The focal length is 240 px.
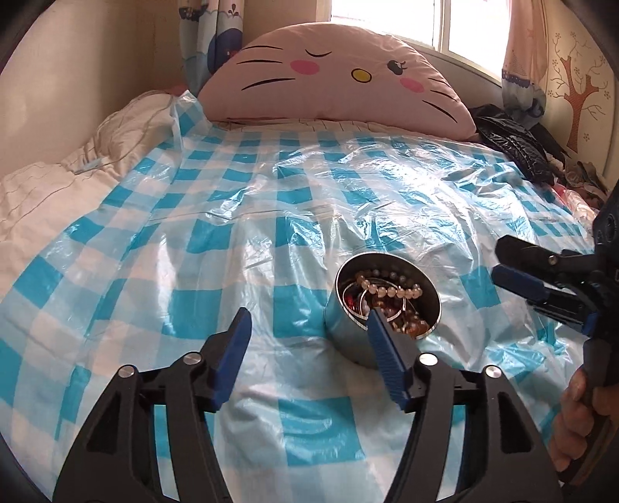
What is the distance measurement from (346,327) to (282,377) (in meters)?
0.062

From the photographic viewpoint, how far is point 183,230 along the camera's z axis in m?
0.279

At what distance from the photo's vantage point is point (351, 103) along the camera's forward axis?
2.321ft

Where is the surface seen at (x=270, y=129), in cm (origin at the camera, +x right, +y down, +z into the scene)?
(-12.2, -40.2, 70.3)

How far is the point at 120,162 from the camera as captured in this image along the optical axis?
0.389m

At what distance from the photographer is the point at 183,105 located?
48.6 cm

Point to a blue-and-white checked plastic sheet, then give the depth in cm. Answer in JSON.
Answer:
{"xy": [271, 217], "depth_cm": 31.2}

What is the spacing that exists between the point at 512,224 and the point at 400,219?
0.265 meters

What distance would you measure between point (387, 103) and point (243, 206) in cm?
68.8

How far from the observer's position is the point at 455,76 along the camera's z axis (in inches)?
30.87

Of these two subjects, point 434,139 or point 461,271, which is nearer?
point 461,271

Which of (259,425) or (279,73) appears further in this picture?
(279,73)

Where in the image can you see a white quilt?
(58,186)

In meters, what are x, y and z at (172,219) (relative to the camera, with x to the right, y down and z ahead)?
(-0.189, -0.046, 0.295)

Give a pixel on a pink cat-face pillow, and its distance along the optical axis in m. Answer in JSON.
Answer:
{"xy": [333, 77], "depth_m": 0.655}

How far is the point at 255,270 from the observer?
240 millimetres

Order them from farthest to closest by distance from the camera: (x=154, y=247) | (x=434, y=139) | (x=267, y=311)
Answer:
1. (x=434, y=139)
2. (x=154, y=247)
3. (x=267, y=311)

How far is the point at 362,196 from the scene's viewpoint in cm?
39.0

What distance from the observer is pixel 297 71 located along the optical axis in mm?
636

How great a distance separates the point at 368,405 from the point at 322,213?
248 mm

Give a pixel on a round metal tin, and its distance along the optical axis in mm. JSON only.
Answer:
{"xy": [344, 333], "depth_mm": 177}
